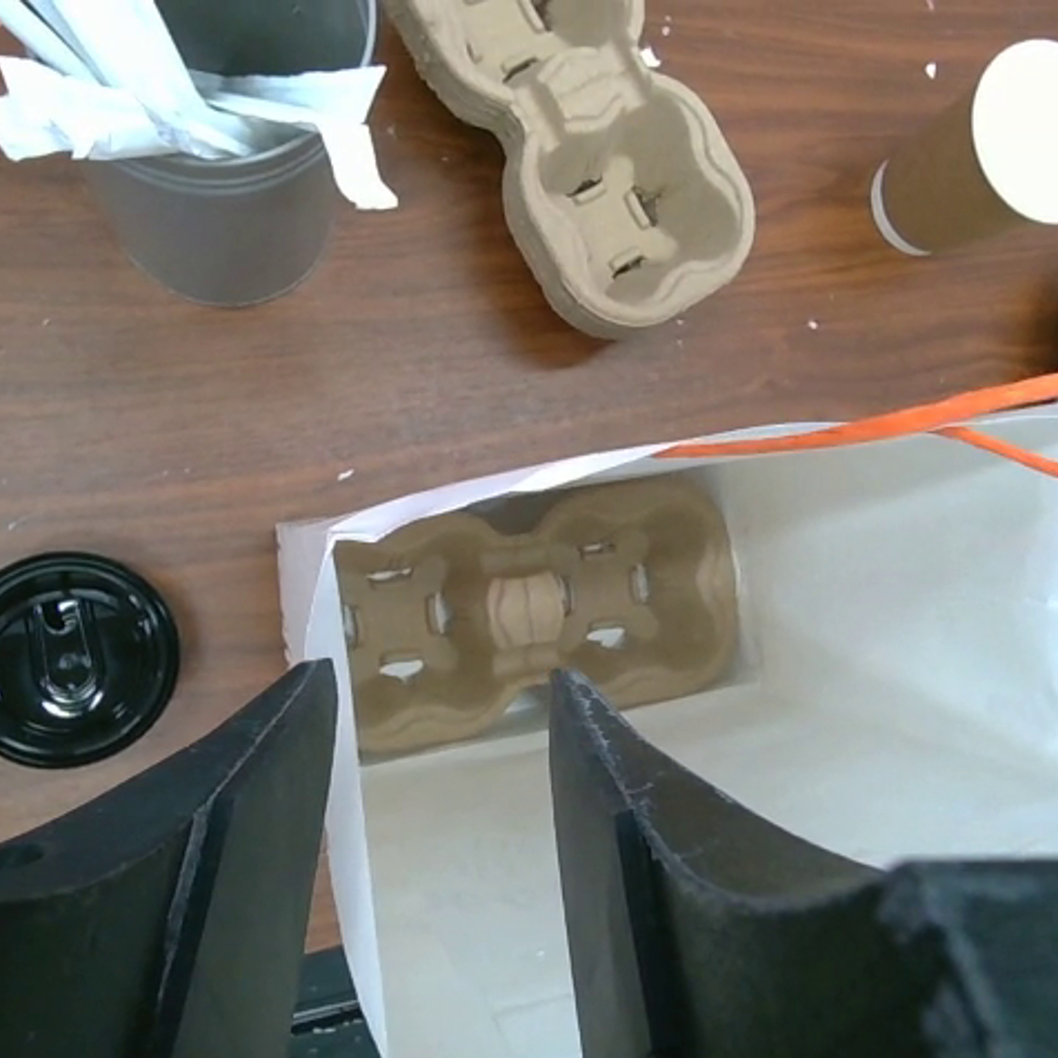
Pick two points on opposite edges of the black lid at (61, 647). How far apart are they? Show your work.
Actual size ≈ 8.7 cm
Edge pixels: (61, 554), (61, 765)
Apparent size = 765 − 554 = 211 px
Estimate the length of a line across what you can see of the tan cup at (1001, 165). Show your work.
Actual size ≈ 7.6 cm
Edge pixels: (949, 110), (1056, 223)
Apparent size = √((1056 − 949)² + (223 − 110)²) = 156 px
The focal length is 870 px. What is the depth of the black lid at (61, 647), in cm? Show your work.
Distance from the camera = focal length × actual size ÷ apparent size = 870 × 8.7 ÷ 211 = 35.9 cm
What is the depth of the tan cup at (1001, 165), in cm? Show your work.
Distance from the camera = focal length × actual size ÷ apparent size = 870 × 7.6 ÷ 156 = 42.4 cm
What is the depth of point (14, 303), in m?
0.385
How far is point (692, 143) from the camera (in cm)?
40.1
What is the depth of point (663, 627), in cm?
45.4
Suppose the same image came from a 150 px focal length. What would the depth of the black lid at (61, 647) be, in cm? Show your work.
Distance from the camera = focal length × actual size ÷ apparent size = 150 × 8.7 ÷ 211 = 6.2 cm
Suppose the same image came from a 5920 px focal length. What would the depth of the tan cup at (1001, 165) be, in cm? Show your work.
Distance from the camera = focal length × actual size ÷ apparent size = 5920 × 7.6 ÷ 156 = 288.4 cm
